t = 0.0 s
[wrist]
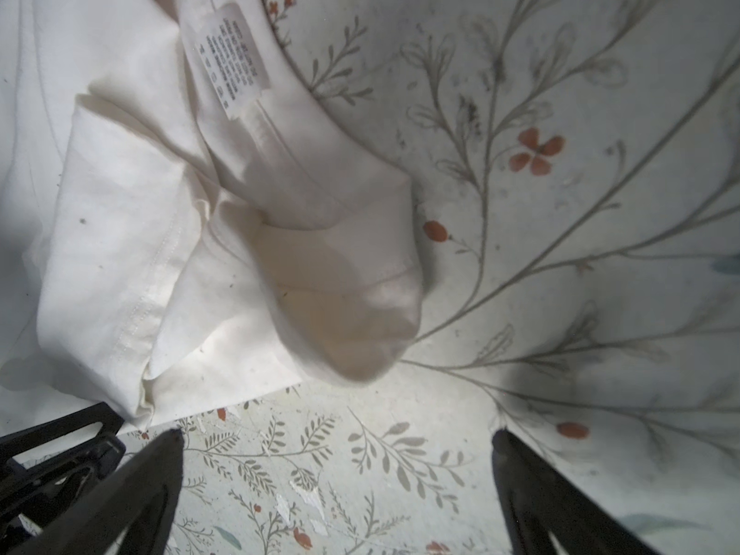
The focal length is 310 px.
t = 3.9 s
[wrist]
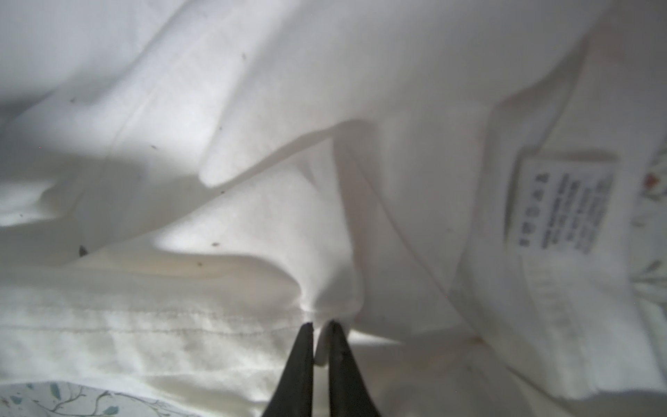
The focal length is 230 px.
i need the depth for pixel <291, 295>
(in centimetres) 8.8 cm
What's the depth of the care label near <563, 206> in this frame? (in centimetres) 6.9 cm
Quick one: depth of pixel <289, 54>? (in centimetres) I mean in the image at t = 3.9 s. 6.5 cm
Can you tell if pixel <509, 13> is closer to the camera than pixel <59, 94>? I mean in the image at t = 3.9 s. Yes
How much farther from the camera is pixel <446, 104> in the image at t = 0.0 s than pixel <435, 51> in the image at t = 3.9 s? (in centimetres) 2.4 cm
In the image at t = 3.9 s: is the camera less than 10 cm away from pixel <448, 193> Yes
